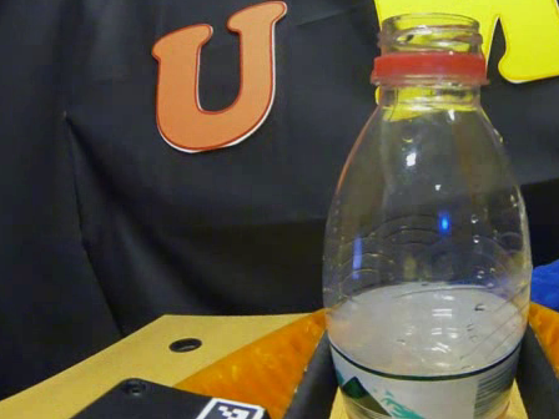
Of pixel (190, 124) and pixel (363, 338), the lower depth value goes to pixel (363, 338).
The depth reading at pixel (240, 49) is sixty-two centimetres.
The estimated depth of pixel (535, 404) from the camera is eight centimetres.
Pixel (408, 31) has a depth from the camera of nine centimetres.
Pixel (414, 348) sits nine centimetres from the camera.
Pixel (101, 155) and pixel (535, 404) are seventy-nine centimetres apart.
